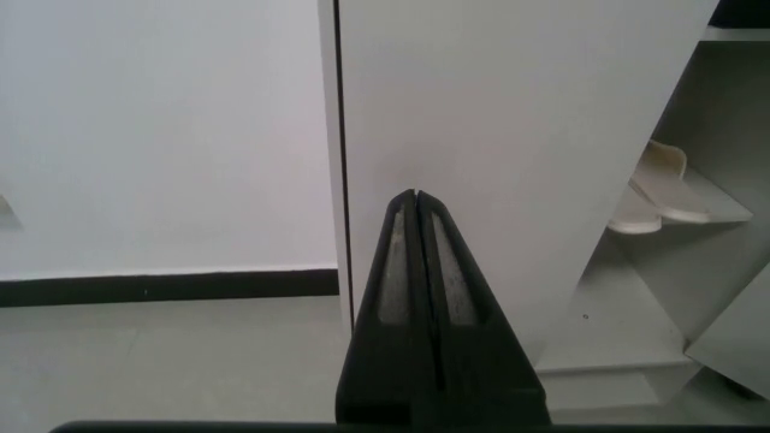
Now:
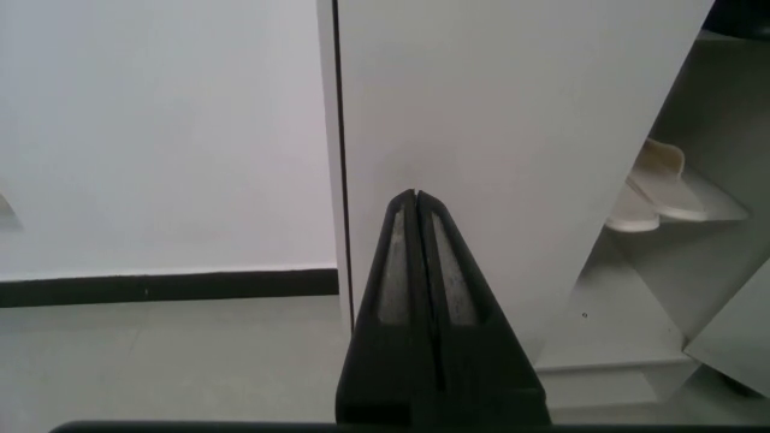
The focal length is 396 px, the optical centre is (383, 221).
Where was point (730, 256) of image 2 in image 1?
[733, 258]
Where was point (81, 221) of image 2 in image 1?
[80, 221]
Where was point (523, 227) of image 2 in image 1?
[525, 229]
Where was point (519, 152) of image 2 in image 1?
[520, 153]
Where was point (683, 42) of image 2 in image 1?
[687, 43]
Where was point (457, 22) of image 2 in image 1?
[459, 22]
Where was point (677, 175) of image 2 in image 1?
[680, 176]
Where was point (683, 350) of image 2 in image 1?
[685, 352]
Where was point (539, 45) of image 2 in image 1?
[542, 45]
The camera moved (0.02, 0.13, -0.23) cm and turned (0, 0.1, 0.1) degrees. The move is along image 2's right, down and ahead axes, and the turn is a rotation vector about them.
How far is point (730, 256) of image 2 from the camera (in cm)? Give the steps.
In image 1: (733, 258)
Lens distortion: small
With the camera's turn undone = (733, 258) rotated by (0, -0.1, -0.1) degrees = (732, 257)
Parallax in x = 732 - 730 = 2 px, too small to triangulate
Estimated depth ≈ 53.4 cm
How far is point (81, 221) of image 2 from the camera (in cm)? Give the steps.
In image 1: (80, 221)
Lens distortion: small
With the camera's turn undone = (80, 221) rotated by (0, -0.1, -0.1) degrees = (79, 222)
Parallax in x = 79 - 81 = -2 px, too small to triangulate
Estimated depth ≈ 70.4 cm
